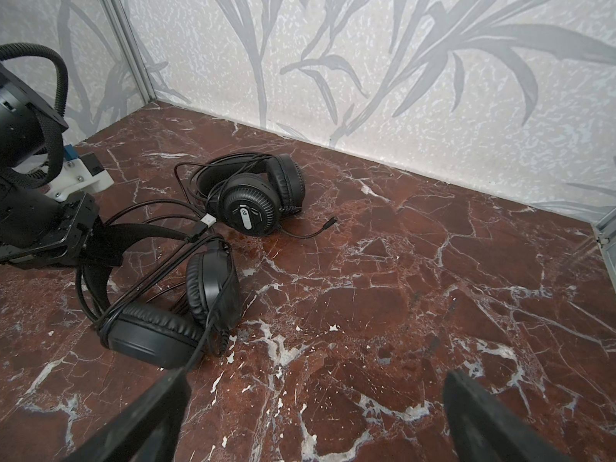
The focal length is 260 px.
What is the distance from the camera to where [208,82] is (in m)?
0.715

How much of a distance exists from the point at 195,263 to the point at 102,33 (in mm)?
733

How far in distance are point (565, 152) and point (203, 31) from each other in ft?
2.672

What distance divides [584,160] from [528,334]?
354 mm

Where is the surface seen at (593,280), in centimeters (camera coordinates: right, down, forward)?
(48.0, 7.8, 43.0)

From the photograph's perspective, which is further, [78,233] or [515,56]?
[515,56]

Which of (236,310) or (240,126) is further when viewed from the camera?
(240,126)

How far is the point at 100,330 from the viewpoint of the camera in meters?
0.271

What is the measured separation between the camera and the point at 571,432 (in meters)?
0.299

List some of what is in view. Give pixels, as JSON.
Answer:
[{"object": "plug", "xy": [204, 223]}]

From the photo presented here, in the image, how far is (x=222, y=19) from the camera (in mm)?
594

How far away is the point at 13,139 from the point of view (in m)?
0.235

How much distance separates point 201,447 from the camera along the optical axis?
0.931ft

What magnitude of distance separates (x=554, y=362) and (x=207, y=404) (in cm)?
45.8

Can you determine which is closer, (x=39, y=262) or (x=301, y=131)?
(x=39, y=262)

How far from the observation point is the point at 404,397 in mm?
318

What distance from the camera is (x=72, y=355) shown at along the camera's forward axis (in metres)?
0.339

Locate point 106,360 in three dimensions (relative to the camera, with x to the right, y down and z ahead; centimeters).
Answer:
(-25.8, 15.6, 33.6)
